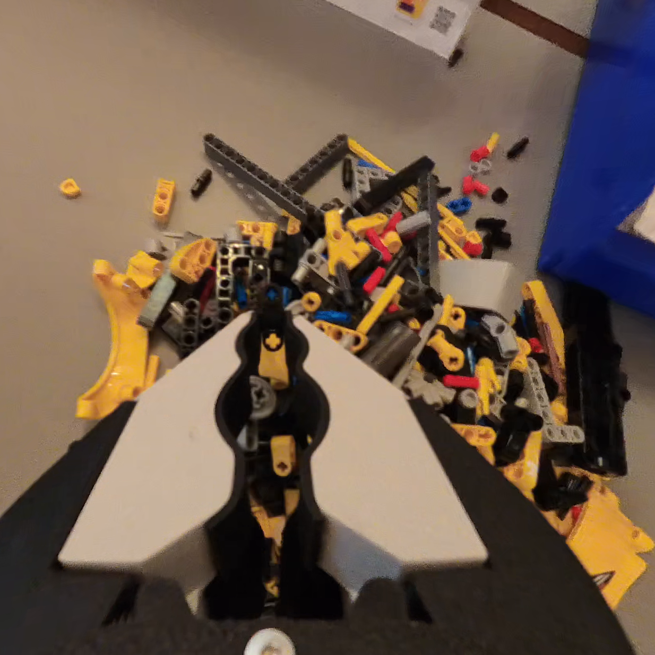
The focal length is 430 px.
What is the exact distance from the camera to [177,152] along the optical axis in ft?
0.768

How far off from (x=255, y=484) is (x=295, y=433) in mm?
28

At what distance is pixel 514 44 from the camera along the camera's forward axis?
0.325m

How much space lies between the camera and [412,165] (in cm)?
25.4

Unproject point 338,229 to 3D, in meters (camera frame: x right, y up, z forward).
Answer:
(0.003, 0.044, 0.202)

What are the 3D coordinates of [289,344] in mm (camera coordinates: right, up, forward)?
(-13, -6, 130)

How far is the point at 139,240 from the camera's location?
0.694 feet

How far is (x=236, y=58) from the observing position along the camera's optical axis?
10.47 inches

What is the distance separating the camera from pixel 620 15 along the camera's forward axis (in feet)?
0.974

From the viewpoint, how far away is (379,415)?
0.092m

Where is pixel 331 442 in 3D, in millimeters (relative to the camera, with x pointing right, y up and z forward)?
(0, -23, 83)

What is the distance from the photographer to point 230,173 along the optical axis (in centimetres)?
23.7

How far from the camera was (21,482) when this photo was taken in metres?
0.161
